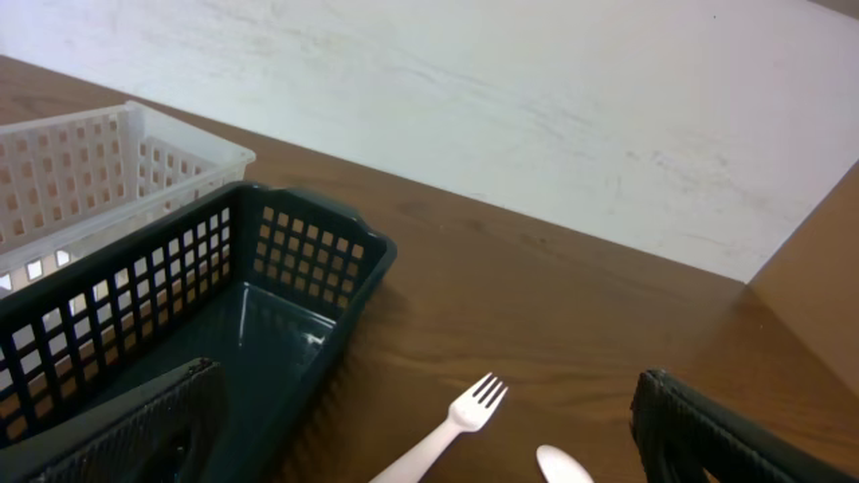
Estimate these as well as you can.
Depth-wise, along the approach, the white basket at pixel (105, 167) lies in front of the fingers by 25.3 cm.
In image space, the end effector points at the thin white utensil at pixel (475, 404) after moving down.
From the hand camera's perspective, the white spoon is offset from the gripper centerline by 18.7 cm down.
Along the gripper's pointing direction, the thin white utensil at pixel (475, 404) lies ahead of the fingertips by 16.7 cm.
